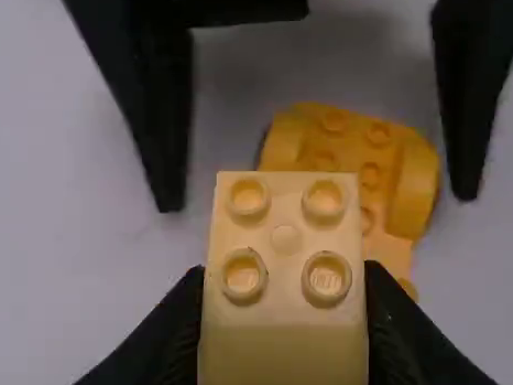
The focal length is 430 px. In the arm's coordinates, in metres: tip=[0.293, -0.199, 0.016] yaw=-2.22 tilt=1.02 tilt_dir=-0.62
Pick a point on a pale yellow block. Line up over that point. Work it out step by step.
Pale yellow block: at (284, 348)
Spot straight below the gripper: (285, 287)
Error right in the image ≈ 0.001 m
Error up in the image ≈ -0.013 m
Image right, in the arm's axes = (cos(yaw), sin(yaw)) = (cos(-2.22), sin(-2.22)) = (-0.605, -0.797)
Image up, in the arm's axes = (-sin(yaw), cos(yaw)) = (0.797, -0.605)
Move = error right × image right + error up × image up = 0.001 × (-0.605, -0.797) + (-0.013) × (0.797, -0.605) = (-0.011, 0.007) m
Target = tip + move = (0.293, -0.199) + (-0.011, 0.007) = (0.282, -0.192) m
Distance to move = √((-0.011)² + 0.007²) = 0.013 m
Already lined up (within 0.02 m)? 0.013 < 0.02, so yes
